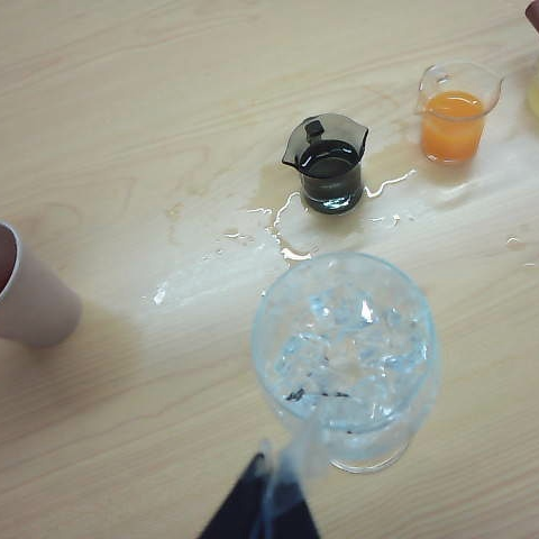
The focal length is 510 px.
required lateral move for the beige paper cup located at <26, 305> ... left
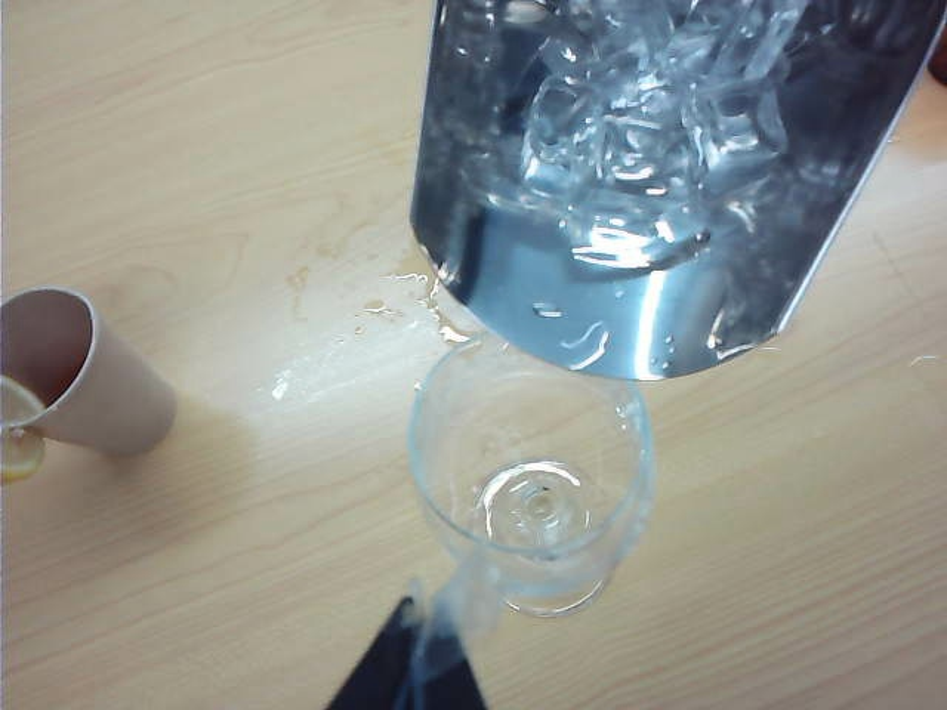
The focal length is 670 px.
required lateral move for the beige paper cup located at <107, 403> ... left
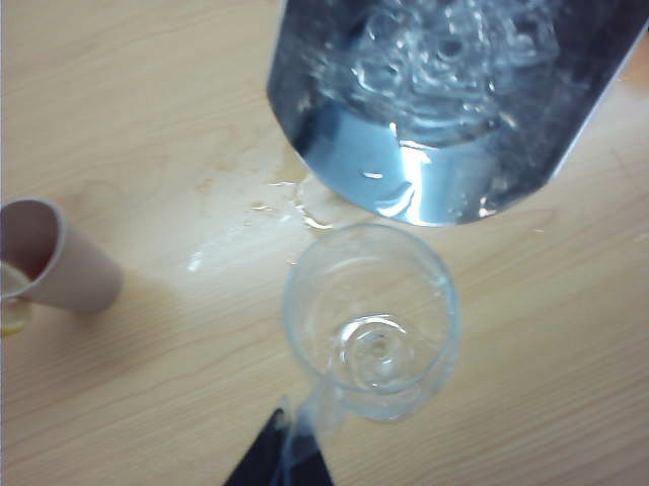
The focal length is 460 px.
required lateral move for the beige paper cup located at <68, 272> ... left
